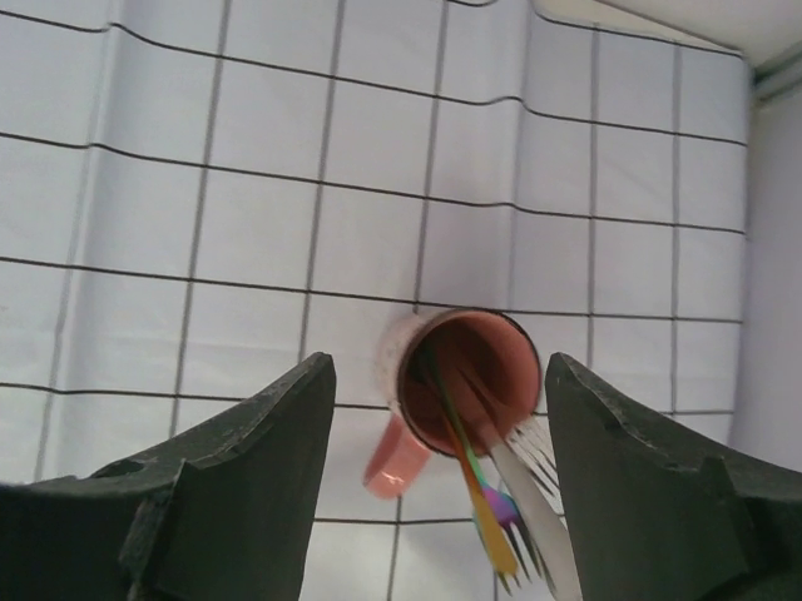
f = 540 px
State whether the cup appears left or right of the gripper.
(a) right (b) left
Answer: (a)
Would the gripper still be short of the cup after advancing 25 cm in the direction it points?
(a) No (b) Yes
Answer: (a)
